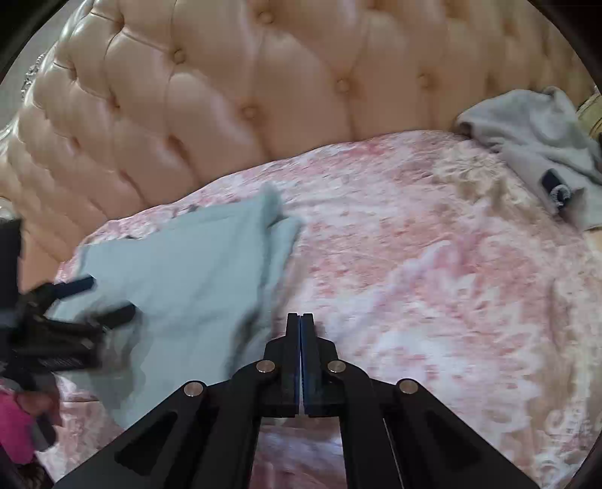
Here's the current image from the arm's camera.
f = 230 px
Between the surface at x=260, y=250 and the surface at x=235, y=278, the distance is 2.7 centimeters.
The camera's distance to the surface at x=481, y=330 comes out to 9.3 centimeters.
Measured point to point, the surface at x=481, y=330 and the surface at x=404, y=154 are 20.5 centimeters apart.
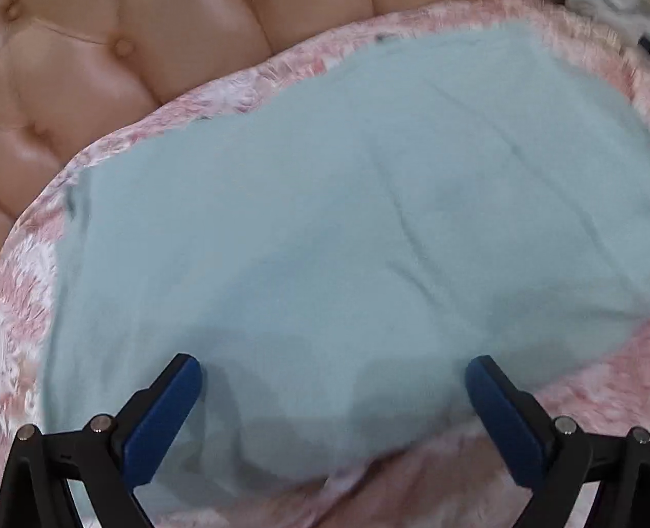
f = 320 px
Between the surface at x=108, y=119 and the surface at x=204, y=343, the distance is 25.5 centimeters.
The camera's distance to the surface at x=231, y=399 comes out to 12.4 centimeters.
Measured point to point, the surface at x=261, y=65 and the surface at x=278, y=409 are 27.8 centimeters apart.
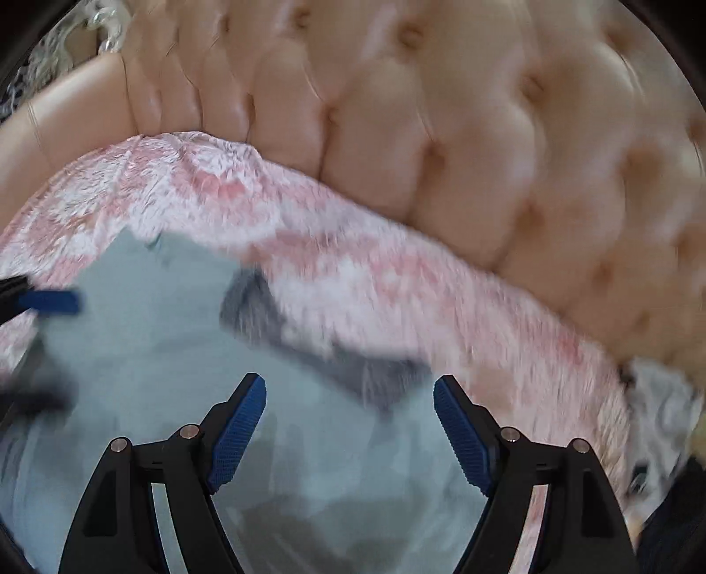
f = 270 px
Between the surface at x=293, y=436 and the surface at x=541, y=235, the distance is 30.7 centimeters.
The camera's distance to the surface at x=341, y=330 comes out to 18.8 centimeters.
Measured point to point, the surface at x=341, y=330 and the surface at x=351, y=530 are 12.9 centimeters apart.
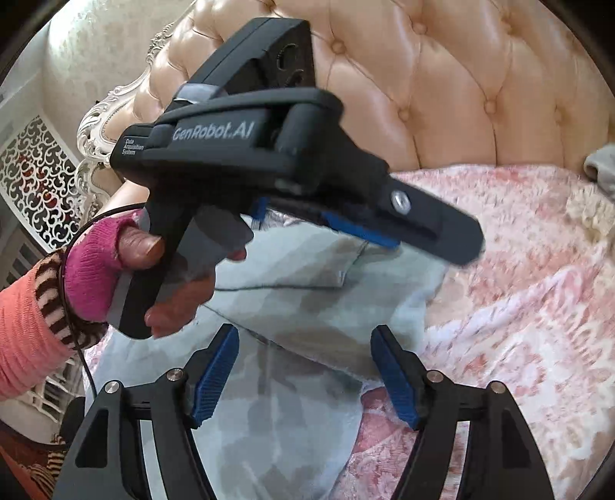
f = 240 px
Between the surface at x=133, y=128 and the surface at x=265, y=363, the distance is 16.2 centimeters.
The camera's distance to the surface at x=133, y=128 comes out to 6.9 centimeters.
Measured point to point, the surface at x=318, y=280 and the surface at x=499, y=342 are 14.2 centimeters apart.
